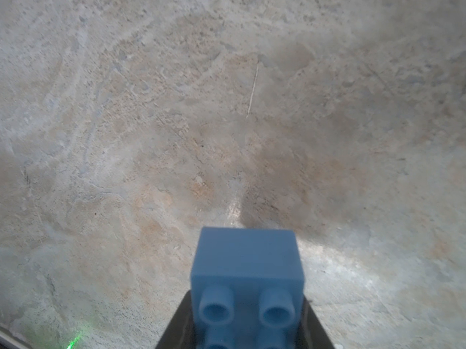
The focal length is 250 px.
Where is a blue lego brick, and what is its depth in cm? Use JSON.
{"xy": [246, 278], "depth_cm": 7.1}
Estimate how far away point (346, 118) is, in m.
0.111
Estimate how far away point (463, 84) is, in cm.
9.8
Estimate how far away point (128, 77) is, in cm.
13.2
